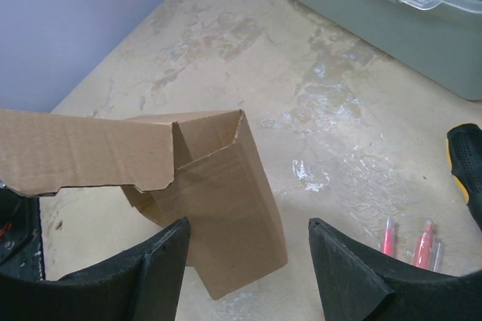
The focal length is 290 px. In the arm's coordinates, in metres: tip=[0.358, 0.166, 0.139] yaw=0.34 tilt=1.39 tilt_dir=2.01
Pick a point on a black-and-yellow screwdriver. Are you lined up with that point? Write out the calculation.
Black-and-yellow screwdriver: pixel (477, 168)
Spot straight below the gripper: (277, 236)
Gap right in the picture ≈ 0.127 m
Gap up in the picture ≈ 0.046 m
Picture right, in the arm's axes = (cos(yaw), sin(yaw)) = (cos(0.34), sin(0.34)) = (0.943, 0.333)
Picture up, in the arm's axes = (-sin(yaw), cos(yaw)) = (-0.333, 0.943)
Move = gap right × picture right + gap up × picture up = 0.127 × (0.943, 0.333) + 0.046 × (-0.333, 0.943) = (0.104, 0.086) m
Goal = tip + move = (0.358, 0.166) + (0.104, 0.086) = (0.462, 0.252) m
Distance to move = √(0.104² + 0.086²) = 0.135 m
Lined up (within 0.02 m)? 0.135 ≥ 0.02, so no
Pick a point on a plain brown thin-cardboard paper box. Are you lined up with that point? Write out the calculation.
Plain brown thin-cardboard paper box: pixel (181, 157)
Spot straight below the gripper: (277, 236)
Gap right in the picture ≈ -0.027 m
Gap up in the picture ≈ 0.029 m
Picture right, in the arm's axes = (cos(yaw), sin(yaw)) = (cos(0.34), sin(0.34)) = (0.943, 0.333)
Picture up, in the arm's axes = (-sin(yaw), cos(yaw)) = (-0.333, 0.943)
Move = gap right × picture right + gap up × picture up = -0.027 × (0.943, 0.333) + 0.029 × (-0.333, 0.943) = (-0.035, 0.018) m
Goal = tip + move = (0.358, 0.166) + (-0.035, 0.018) = (0.323, 0.184) m
Distance to move = √((-0.035)² + 0.018²) = 0.039 m
Lined up (within 0.02 m)? 0.039 ≥ 0.02, so no
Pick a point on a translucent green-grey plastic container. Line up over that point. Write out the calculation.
Translucent green-grey plastic container: pixel (461, 39)
Spot straight below the gripper: (277, 236)
Gap right in the picture ≈ 0.136 m
Gap up in the picture ≈ 0.116 m
Picture right, in the arm's axes = (cos(yaw), sin(yaw)) = (cos(0.34), sin(0.34)) = (0.943, 0.333)
Picture up, in the arm's axes = (-sin(yaw), cos(yaw)) = (-0.333, 0.943)
Move = gap right × picture right + gap up × picture up = 0.136 × (0.943, 0.333) + 0.116 × (-0.333, 0.943) = (0.090, 0.155) m
Goal = tip + move = (0.358, 0.166) + (0.090, 0.155) = (0.448, 0.321) m
Distance to move = √(0.090² + 0.155²) = 0.179 m
Lined up already (within 0.02 m)? 0.179 ≥ 0.02, so no
